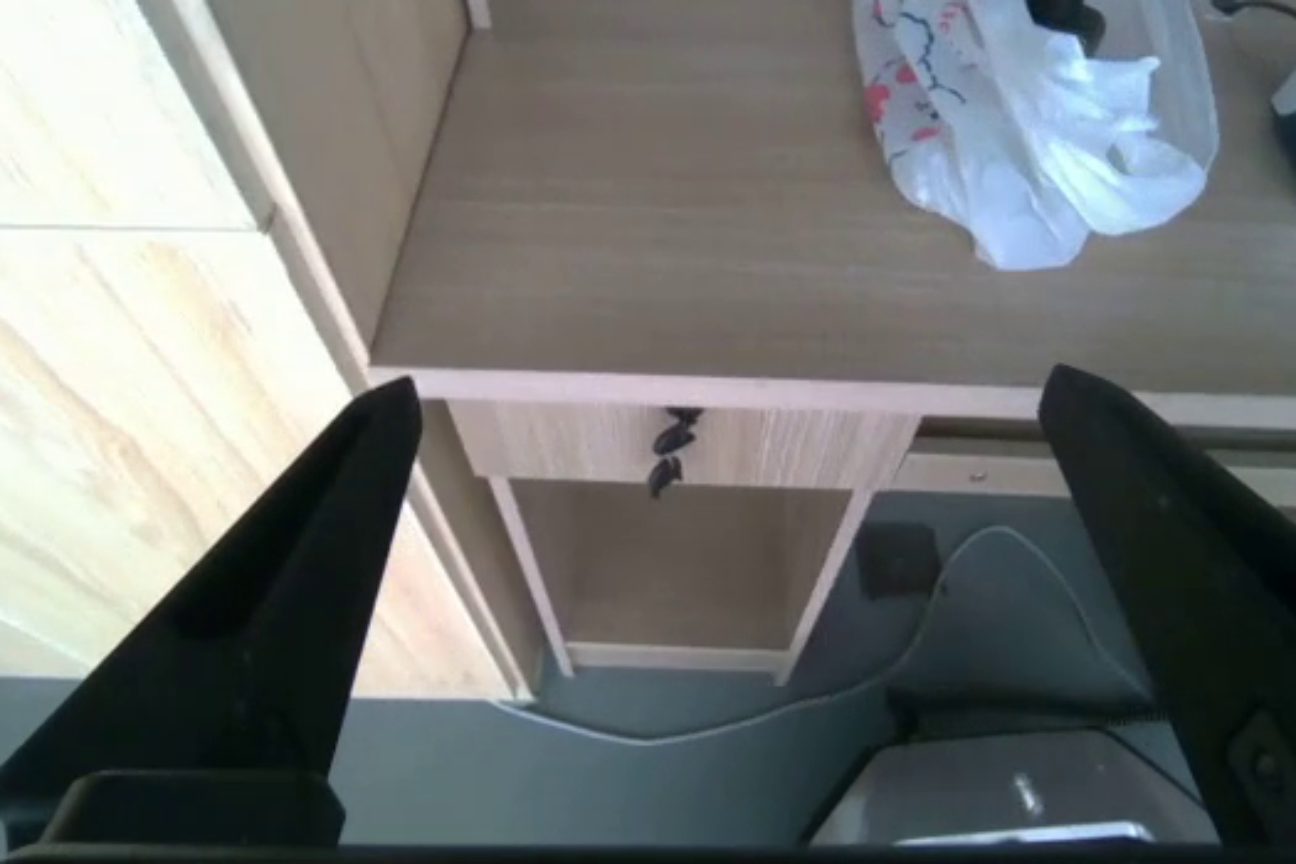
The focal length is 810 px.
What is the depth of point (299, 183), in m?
0.342
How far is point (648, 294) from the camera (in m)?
0.463
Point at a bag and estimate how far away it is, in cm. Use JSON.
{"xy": [1050, 144], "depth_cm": 40.9}
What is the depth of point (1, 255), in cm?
34.3
